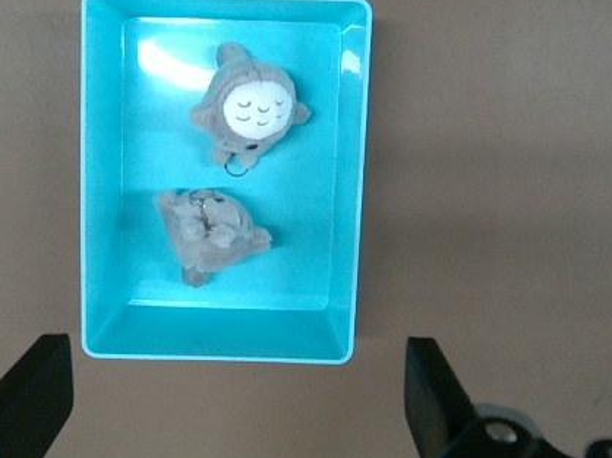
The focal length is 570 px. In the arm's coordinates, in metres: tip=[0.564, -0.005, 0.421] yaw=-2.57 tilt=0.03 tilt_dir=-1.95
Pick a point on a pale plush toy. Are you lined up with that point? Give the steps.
Pale plush toy: pixel (248, 109)
Going straight down, the gripper lands at: (255, 186)
Error right in the image ≈ -0.004 m
Error up in the image ≈ 0.080 m
Image right, in the arm's axes = (cos(yaw), sin(yaw)) = (cos(-2.57), sin(-2.57)) = (-0.841, -0.541)
Image up, in the arm's axes = (-sin(yaw), cos(yaw)) = (0.541, -0.841)
Move = error right × image right + error up × image up = -0.004 × (-0.841, -0.541) + 0.080 × (0.541, -0.841) = (0.047, -0.065) m
New position = tip + move = (0.564, -0.005) + (0.047, -0.065) = (0.611, -0.070) m
Distance to move = √(0.047² + (-0.065)²) = 0.080 m
Lined up (within 0.02 m)? 0.080 ≥ 0.02, so no
